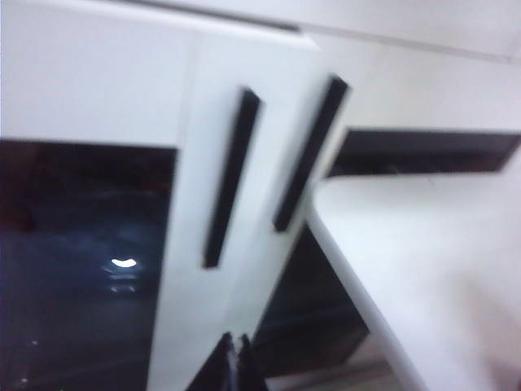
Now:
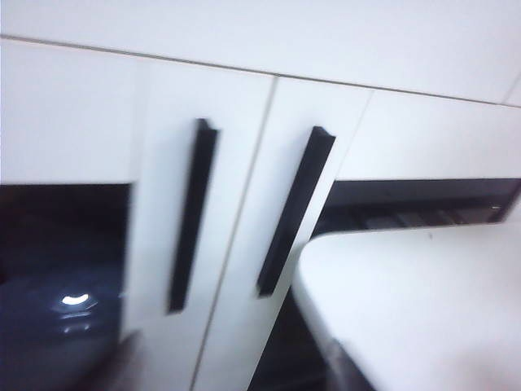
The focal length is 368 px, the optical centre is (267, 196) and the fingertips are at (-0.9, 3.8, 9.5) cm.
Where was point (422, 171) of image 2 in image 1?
[426, 121]
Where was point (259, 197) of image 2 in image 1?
[280, 143]
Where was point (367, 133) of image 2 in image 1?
[378, 83]
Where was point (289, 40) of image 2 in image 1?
out of view
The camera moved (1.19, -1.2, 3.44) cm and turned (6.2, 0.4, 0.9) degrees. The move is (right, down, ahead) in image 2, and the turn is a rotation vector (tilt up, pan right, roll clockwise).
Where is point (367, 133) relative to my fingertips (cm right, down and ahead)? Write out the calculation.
Same point in image 1: (378, 83)
Lens distortion: small
Corrected for the turn = (378, 83) rotated by (-6.2, -0.4, -0.9) degrees = (371, 124)
Shift in y = 124 − 133 = -9 px, too small to triangulate
Depth by eye ≈ 25.5 cm
Right of the camera = (x − centre x) × depth / focal length = (367 − 267) × 25.5 / 368 = 6.9 cm
Down from the camera = (y − centre y) × depth / focal length = (133 − 196) × 25.5 / 368 = -4.4 cm
Offset = (right, down, depth) − fingertips = (6.9, -4.4, 25.5) − (-0.9, 3.8, 9.5) = (7.8, -8.2, 16.0) cm
If I closed now, would that point be between the fingertips? no
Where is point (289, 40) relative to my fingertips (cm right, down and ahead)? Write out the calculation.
Same point in image 1: out of view, so can't triangulate
Depth by eye ≈ 19.3 cm
Right of the camera = (x − centre x) × depth / focal length = (289 − 267) × 19.3 / 368 = 1.2 cm
Down from the camera = (y − centre y) × depth / focal length = (40 − 196) × 19.3 / 368 = -8.2 cm
Offset = (right, down, depth) − fingertips = (1.2, -8.2, 19.3) − (-0.9, 3.8, 9.5) = (2.1, -12.0, 9.8) cm
If I closed now, would that point be between the fingertips? no
